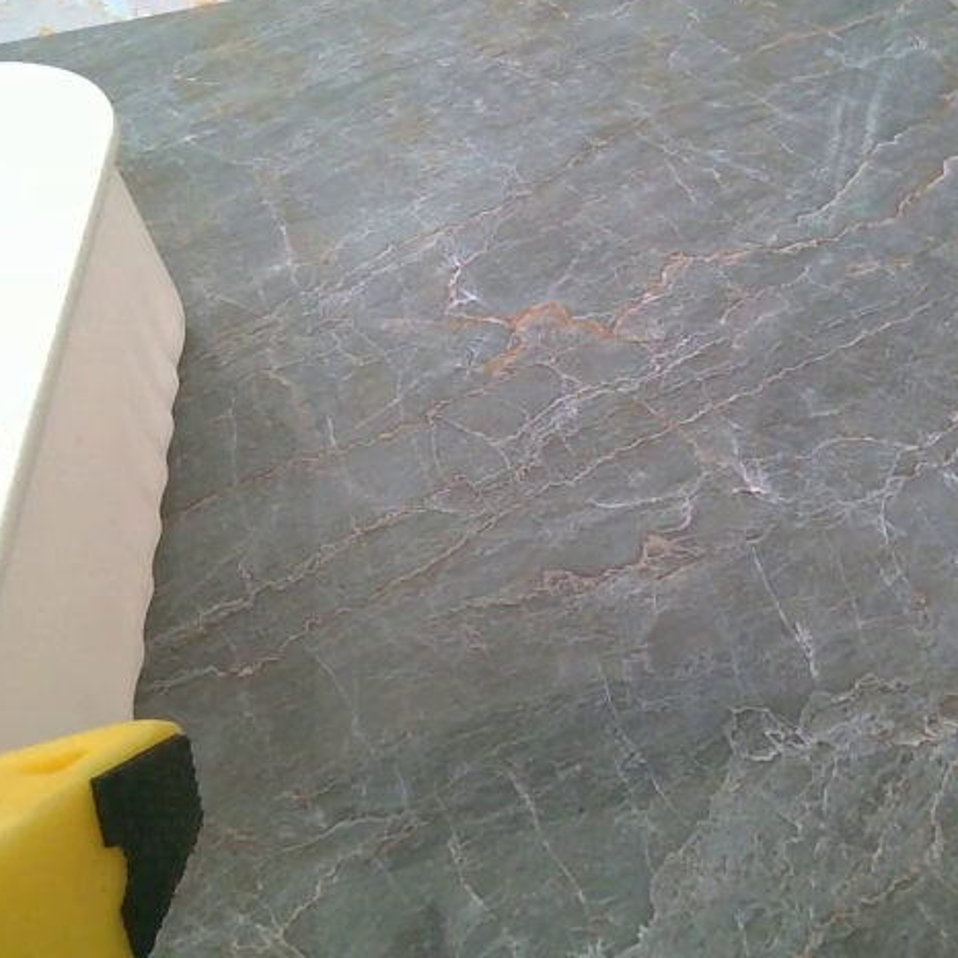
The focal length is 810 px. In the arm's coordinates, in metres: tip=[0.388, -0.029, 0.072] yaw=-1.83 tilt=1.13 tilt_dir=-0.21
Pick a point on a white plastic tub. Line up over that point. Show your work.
White plastic tub: at (68, 443)
Where the gripper would land: (623, 871)
Gap right in the picture ≈ -0.094 m
Gap up in the picture ≈ 0.060 m
Picture right, in the arm's axes = (cos(yaw), sin(yaw)) = (cos(-1.83), sin(-1.83)) = (-0.256, -0.967)
Picture up, in the arm's axes = (-sin(yaw), cos(yaw)) = (0.967, -0.256)
Move = gap right · picture right + gap up · picture up = -0.094 · (-0.256, -0.967) + 0.060 · (0.967, -0.256) = (0.082, 0.076) m
Goal = tip + move = (0.388, -0.029) + (0.082, 0.076) = (0.470, 0.047) m
Length of the move = √(0.082² + 0.076²) = 0.112 m
Lined up before the move (within 0.02 m)? 0.112 ≥ 0.02, so no
